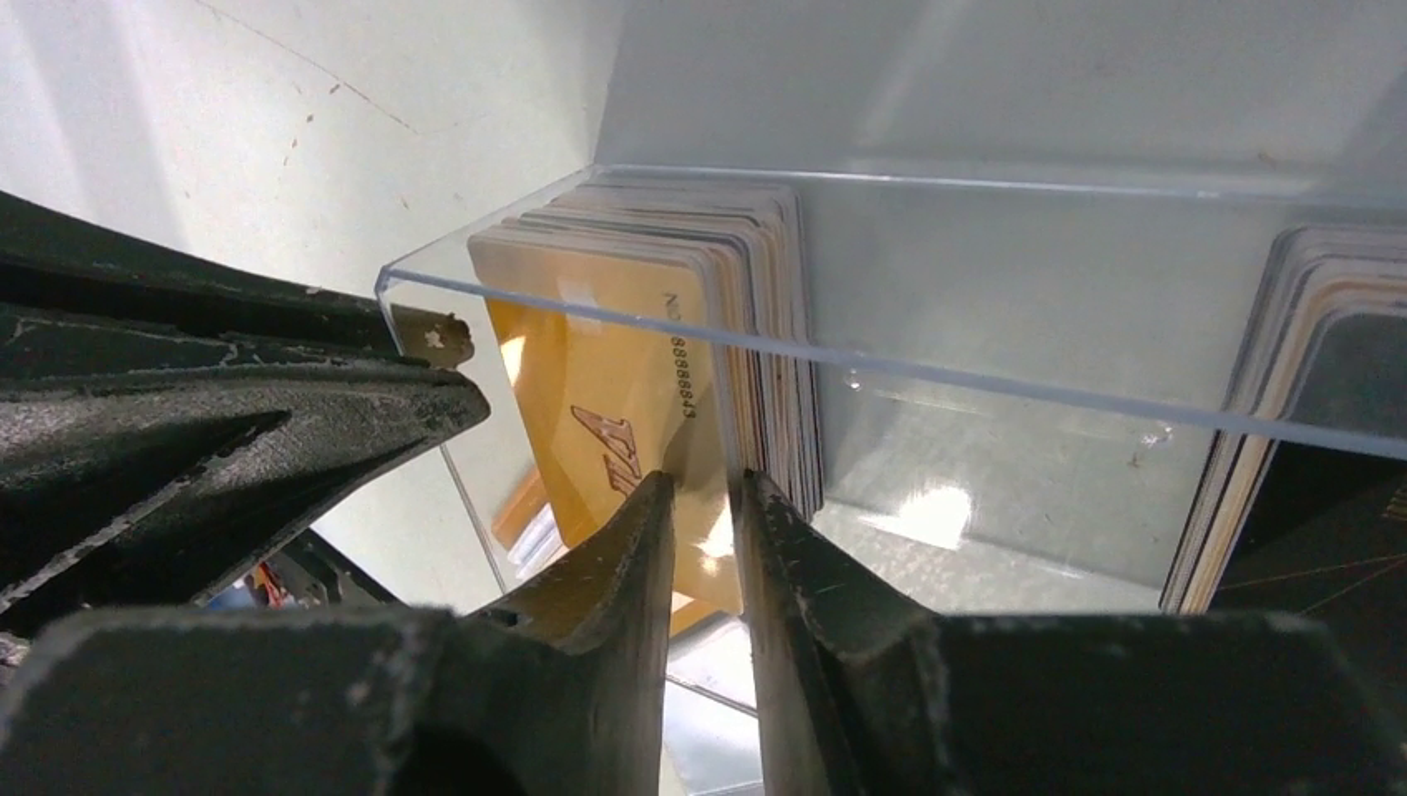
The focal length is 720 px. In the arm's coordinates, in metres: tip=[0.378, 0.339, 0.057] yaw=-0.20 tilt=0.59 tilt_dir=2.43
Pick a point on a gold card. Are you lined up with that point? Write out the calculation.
Gold card: pixel (614, 398)
Where the gripper would land: (706, 483)
Offset right in the picture ≈ -0.019 m
Offset up in the picture ≈ 0.018 m
Picture right, in the arm's axes = (cos(yaw), sin(yaw)) = (cos(-0.20), sin(-0.20)) = (0.980, -0.199)
Picture up, in the arm's axes = (-sin(yaw), cos(yaw)) = (0.199, 0.980)
Move = offset right * picture right + offset up * picture up = -0.019 * (0.980, -0.199) + 0.018 * (0.199, 0.980) = (-0.015, 0.021) m
Goal = tip + move = (0.378, 0.339) + (-0.015, 0.021) = (0.363, 0.360) m
Distance to move = sqrt((-0.015)^2 + 0.021^2) = 0.026 m
Lined up (within 0.02 m)? 0.026 >= 0.02, so no
